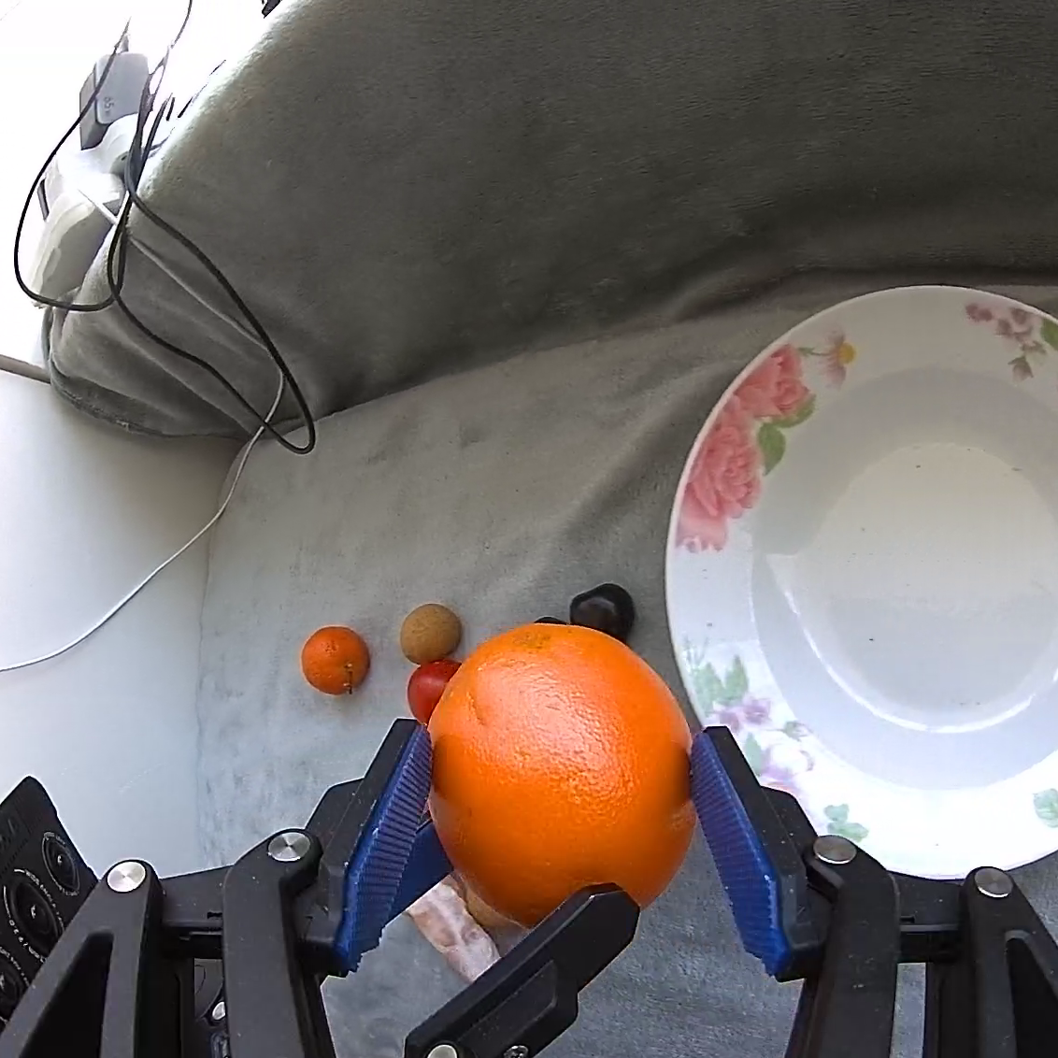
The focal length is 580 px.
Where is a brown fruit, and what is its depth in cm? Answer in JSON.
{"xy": [429, 635], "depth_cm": 25.3}
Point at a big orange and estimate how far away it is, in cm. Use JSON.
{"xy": [559, 740], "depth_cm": 11.3}
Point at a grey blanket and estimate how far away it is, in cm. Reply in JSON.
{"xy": [522, 234], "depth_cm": 20.6}
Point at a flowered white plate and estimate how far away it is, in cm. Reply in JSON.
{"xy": [937, 554], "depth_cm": 15.7}
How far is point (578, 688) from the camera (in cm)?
11.9
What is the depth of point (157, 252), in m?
0.191
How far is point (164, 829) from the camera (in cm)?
39.0
